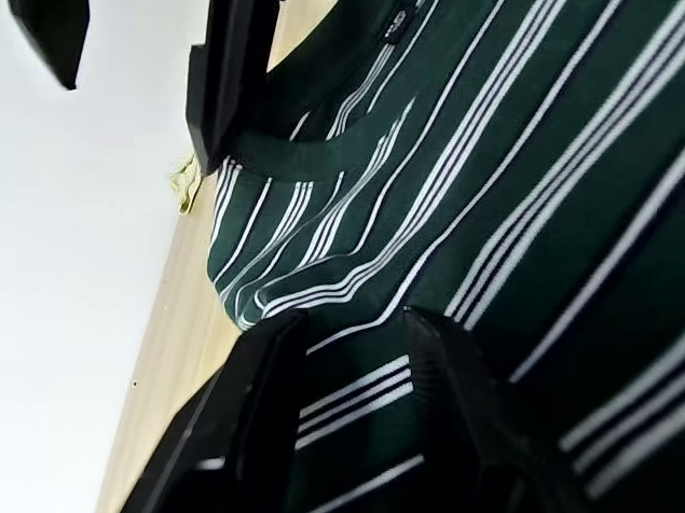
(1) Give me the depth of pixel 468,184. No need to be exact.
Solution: 11 centimetres
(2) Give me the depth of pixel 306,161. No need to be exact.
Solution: 17 centimetres
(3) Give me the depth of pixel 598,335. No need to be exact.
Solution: 7 centimetres
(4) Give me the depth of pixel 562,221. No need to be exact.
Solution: 8 centimetres
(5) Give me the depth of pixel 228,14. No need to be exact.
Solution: 12 centimetres
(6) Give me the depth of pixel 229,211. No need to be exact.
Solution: 17 centimetres
